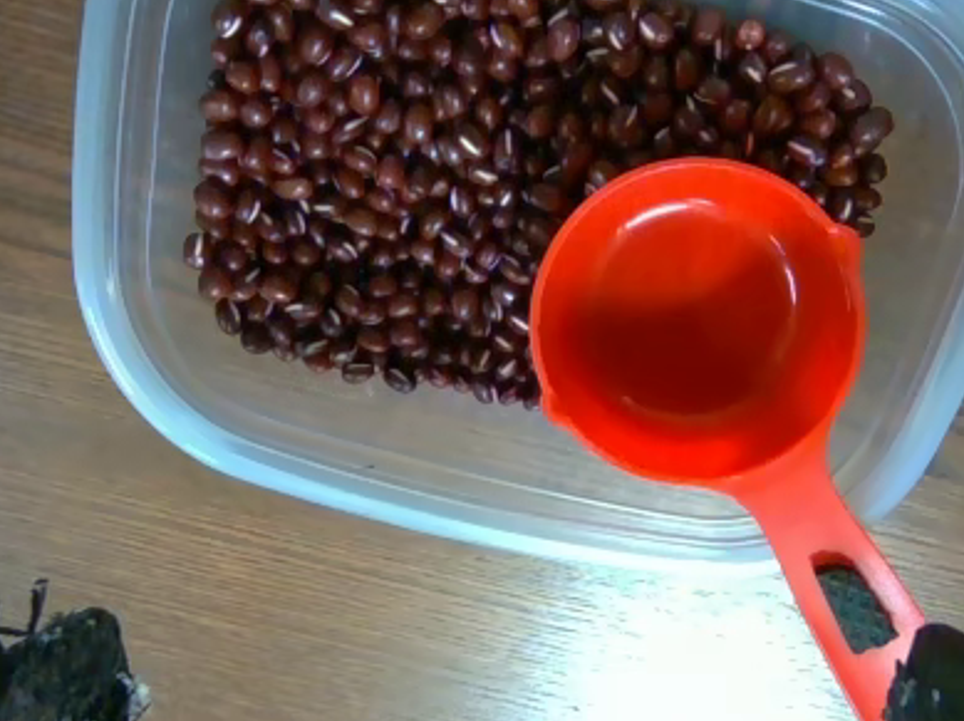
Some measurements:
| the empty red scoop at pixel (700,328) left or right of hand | right |
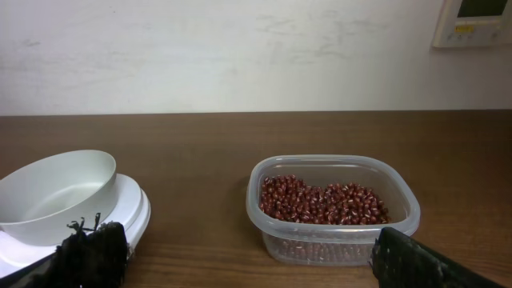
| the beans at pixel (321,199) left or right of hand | right |
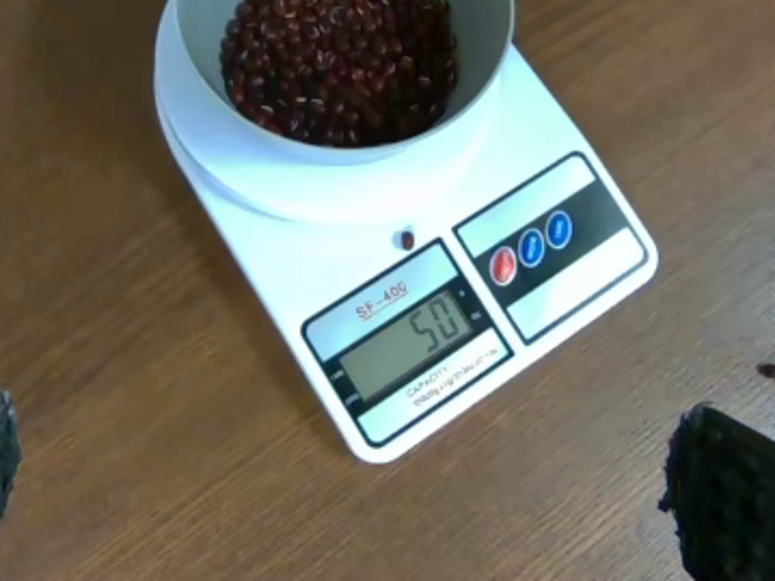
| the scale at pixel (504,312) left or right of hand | right |
